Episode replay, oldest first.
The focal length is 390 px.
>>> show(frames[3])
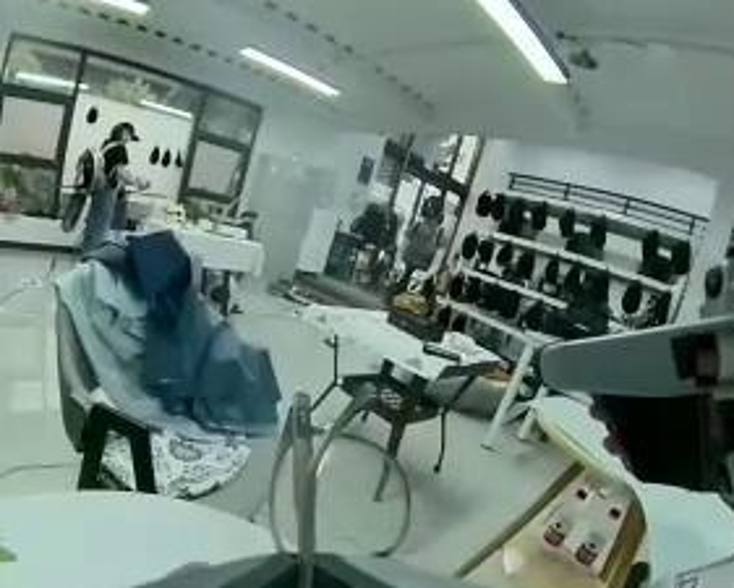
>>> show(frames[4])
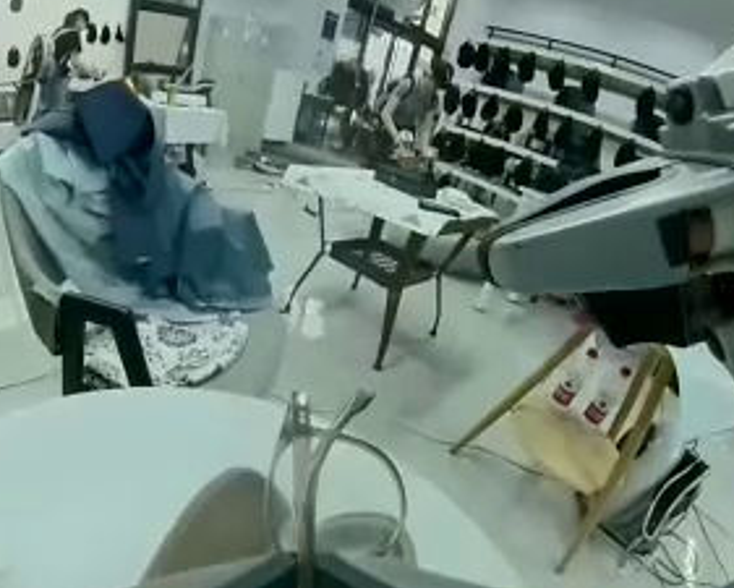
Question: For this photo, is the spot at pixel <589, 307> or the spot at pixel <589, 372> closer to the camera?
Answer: the spot at pixel <589, 307>

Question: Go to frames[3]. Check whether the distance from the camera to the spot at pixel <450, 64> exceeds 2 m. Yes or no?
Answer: yes

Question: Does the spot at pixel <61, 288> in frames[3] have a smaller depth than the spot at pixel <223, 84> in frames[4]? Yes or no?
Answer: yes

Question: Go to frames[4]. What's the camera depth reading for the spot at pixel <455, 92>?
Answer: 3.36 m

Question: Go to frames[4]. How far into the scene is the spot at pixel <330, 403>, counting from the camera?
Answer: 1.37 m

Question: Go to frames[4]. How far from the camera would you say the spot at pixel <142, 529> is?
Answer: 0.19 m

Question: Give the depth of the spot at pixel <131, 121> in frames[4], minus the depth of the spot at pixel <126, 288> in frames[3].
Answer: -0.15 m

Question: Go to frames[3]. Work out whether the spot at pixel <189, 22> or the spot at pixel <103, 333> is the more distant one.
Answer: the spot at pixel <189, 22>

